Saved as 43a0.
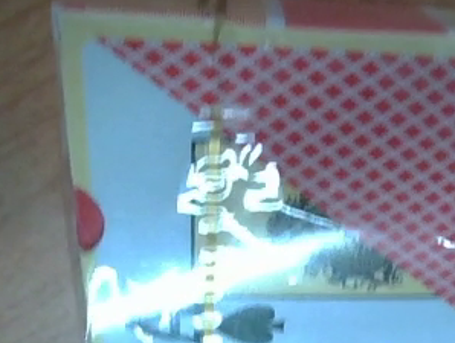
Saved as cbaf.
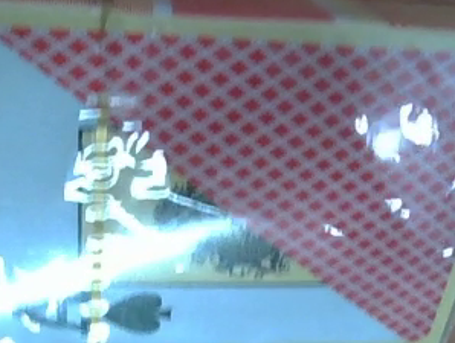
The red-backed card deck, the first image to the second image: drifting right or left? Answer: Left.
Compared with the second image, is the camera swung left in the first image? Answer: Yes.
